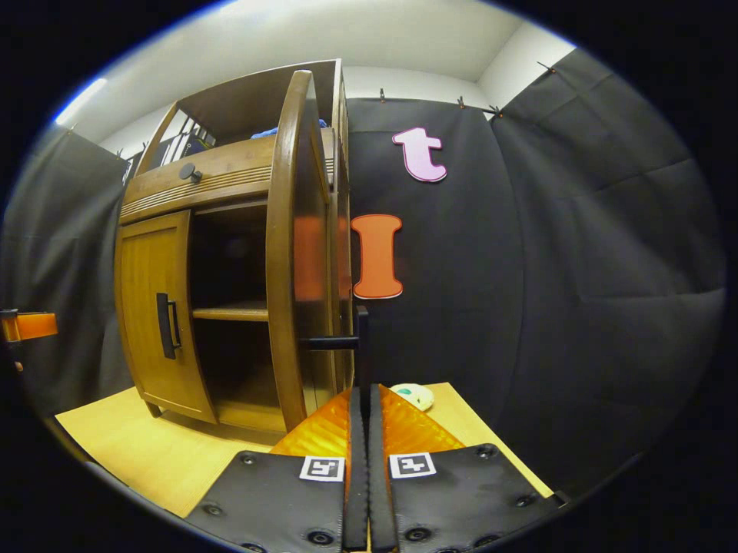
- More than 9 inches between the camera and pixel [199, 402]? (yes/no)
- yes
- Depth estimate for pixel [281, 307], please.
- 5.3 inches
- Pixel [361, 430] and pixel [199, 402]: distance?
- 20.9 inches
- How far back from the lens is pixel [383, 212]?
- 34.1 inches
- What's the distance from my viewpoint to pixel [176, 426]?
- 15.5 inches
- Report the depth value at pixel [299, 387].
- 5.4 inches
